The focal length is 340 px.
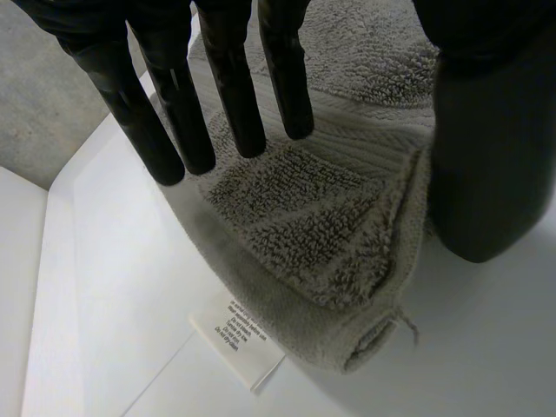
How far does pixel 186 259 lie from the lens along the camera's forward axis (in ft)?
0.62

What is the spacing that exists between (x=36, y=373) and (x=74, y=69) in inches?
18.47

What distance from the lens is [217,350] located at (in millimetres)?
140

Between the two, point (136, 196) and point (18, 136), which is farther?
point (18, 136)

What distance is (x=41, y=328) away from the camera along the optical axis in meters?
0.28

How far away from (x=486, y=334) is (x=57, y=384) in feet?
0.81

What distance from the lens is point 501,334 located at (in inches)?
3.67

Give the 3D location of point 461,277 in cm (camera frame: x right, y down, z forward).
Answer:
(5.7, 2.1, 10.5)

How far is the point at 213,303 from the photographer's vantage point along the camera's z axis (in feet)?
0.51

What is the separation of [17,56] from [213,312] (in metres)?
0.56

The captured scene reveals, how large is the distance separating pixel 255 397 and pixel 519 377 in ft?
0.27

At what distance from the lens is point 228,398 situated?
0.13m

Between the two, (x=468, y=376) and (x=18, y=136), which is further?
(x=18, y=136)

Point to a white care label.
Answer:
(237, 338)

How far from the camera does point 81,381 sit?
200 millimetres

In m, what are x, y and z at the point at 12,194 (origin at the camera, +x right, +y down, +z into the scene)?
(-0.377, -0.024, 0.478)

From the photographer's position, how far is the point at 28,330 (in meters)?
0.30

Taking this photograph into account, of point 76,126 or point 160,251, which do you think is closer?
point 160,251
